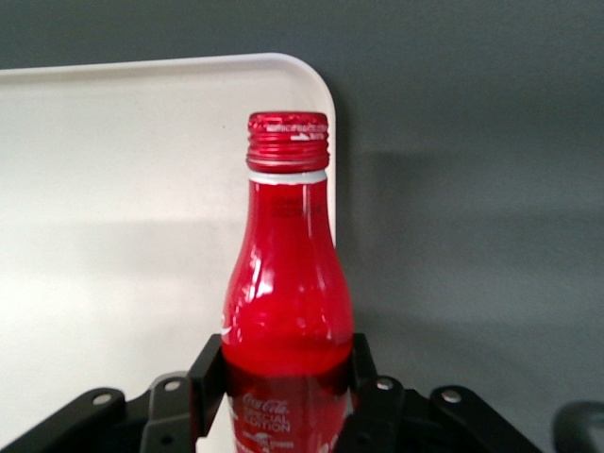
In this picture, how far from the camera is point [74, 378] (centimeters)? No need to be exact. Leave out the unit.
24
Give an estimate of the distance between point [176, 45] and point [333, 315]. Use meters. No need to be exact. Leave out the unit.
0.18
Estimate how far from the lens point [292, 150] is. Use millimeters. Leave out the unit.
112
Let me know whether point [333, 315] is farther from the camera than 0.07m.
Yep
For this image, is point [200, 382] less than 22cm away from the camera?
Yep
